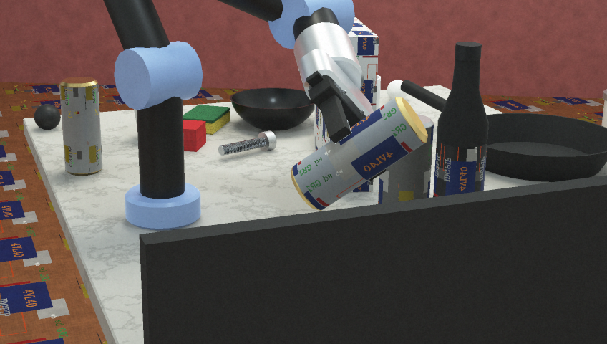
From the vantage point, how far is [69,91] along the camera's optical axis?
129.9 cm

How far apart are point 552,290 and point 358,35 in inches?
21.21

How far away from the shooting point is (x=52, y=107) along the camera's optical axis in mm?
1550

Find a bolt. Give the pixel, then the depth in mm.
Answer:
[262,142], 1452 mm

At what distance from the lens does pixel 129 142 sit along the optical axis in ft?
4.930

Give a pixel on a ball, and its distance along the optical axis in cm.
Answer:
(47,117), 153.9 cm

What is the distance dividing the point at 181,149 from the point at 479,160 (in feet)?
1.181

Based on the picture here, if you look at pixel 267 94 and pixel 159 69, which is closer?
pixel 159 69

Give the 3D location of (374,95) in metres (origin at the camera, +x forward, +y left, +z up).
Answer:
(1.249, -0.095, 0.101)

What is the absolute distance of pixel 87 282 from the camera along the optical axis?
1032 mm

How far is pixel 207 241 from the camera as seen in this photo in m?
0.658

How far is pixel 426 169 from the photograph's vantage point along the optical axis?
1188 millimetres

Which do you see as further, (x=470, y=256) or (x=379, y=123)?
(x=379, y=123)

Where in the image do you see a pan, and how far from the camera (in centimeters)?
(535,142), 152.0 centimeters

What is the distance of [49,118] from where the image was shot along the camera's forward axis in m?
1.541

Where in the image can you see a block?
(194,135)

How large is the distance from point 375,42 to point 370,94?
6.9 centimetres

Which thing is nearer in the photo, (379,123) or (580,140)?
(379,123)

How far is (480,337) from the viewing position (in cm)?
77.6

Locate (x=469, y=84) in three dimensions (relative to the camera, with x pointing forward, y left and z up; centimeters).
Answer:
(109.0, -19.2, 10.2)

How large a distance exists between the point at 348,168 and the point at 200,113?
0.712 metres
